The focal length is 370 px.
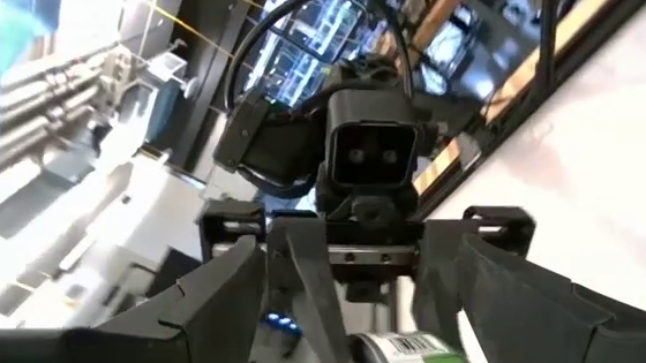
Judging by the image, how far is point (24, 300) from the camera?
323.2 centimetres

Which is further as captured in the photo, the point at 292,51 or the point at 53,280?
the point at 292,51

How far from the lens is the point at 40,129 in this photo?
3.166m

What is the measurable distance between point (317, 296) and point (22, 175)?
401.3 cm

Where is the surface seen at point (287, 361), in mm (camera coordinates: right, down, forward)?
(-346, 1761, 3597)

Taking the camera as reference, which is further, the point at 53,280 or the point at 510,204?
the point at 53,280

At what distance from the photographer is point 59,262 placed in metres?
3.546

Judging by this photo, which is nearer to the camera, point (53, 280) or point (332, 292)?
point (332, 292)

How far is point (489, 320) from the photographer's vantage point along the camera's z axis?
87 mm

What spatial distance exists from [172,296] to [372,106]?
0.163 meters

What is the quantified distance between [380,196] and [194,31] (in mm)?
4972

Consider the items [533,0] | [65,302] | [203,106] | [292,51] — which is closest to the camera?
[533,0]

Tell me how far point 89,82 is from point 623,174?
4.062m

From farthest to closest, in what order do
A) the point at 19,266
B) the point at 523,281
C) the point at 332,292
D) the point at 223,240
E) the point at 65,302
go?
the point at 65,302
the point at 19,266
the point at 223,240
the point at 332,292
the point at 523,281

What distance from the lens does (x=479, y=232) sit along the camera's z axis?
20.7cm

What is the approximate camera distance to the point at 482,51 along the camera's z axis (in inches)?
111.85

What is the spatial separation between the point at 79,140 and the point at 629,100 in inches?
164.35

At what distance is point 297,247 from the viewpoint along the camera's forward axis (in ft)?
0.624

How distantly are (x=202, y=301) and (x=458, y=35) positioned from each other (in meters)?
3.320

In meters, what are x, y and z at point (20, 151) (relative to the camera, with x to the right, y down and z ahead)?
(-2.520, -0.249, 3.084)

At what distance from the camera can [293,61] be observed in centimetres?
451.8

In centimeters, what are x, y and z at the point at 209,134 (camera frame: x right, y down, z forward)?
(-159.5, -66.1, 525.2)

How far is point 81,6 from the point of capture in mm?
3048
